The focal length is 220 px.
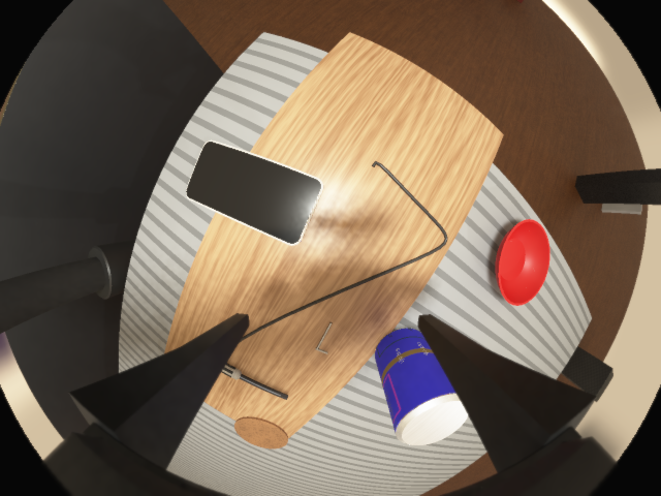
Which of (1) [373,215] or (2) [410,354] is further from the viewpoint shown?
(1) [373,215]

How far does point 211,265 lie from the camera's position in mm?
232

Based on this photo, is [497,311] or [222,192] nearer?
[222,192]

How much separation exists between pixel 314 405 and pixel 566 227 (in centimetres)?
184.9

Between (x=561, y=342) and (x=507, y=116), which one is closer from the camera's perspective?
(x=561, y=342)

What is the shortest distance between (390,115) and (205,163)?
21.3 cm

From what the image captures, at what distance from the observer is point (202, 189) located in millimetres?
213

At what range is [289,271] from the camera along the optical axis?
23.1cm

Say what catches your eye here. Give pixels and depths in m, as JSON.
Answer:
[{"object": "coaster", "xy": [260, 432], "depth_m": 0.263}, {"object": "screwdriver", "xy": [239, 374], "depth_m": 0.238}, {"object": "phone", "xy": [255, 191], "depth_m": 0.213}, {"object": "can", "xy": [416, 389], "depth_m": 0.138}, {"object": "bowl", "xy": [523, 261], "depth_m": 0.222}, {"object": "hex key", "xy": [322, 338], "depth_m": 0.237}]

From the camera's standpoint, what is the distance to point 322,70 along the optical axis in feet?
0.659

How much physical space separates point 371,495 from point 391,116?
2.591 feet

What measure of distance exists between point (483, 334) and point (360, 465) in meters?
0.340

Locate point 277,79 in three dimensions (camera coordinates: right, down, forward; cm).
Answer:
(-6.2, -19.8, 20.3)

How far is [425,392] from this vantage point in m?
0.131

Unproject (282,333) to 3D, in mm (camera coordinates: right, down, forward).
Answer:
(-56, 99, 241)

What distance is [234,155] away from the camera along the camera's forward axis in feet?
0.682

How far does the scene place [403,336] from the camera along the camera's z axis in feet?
0.708

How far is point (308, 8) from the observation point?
785 mm
